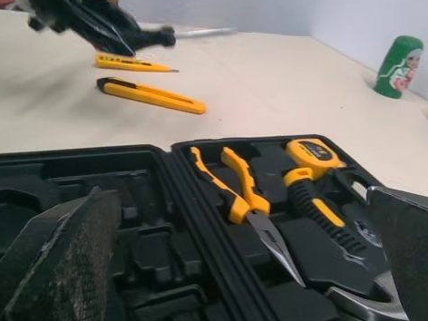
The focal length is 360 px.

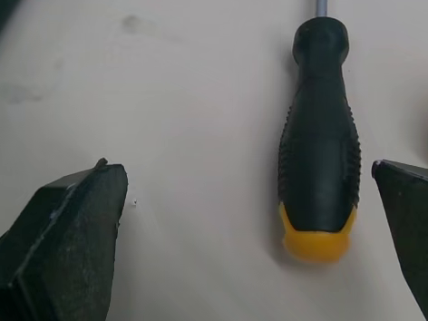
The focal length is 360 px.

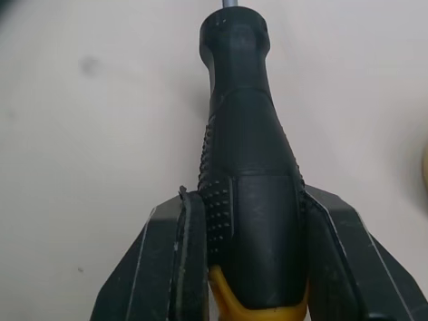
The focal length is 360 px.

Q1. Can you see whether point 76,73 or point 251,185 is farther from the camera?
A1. point 76,73

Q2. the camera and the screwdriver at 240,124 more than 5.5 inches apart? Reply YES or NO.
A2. NO

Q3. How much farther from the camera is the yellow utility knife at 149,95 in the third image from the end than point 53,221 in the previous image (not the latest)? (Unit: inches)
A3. 15.7 inches

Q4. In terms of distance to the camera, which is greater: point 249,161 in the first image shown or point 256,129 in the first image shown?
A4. point 256,129 in the first image shown

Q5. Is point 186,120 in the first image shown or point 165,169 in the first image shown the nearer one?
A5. point 165,169 in the first image shown

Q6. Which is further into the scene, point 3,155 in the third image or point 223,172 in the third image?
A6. point 3,155 in the third image

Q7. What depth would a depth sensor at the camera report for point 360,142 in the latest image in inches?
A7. 4.8 inches

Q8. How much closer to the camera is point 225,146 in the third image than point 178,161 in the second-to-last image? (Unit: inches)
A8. 1.5 inches

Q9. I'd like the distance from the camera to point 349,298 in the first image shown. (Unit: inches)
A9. 8.4 inches

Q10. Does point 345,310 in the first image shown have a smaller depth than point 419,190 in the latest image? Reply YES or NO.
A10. NO

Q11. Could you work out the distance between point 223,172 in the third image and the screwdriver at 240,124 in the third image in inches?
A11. 0.5 inches

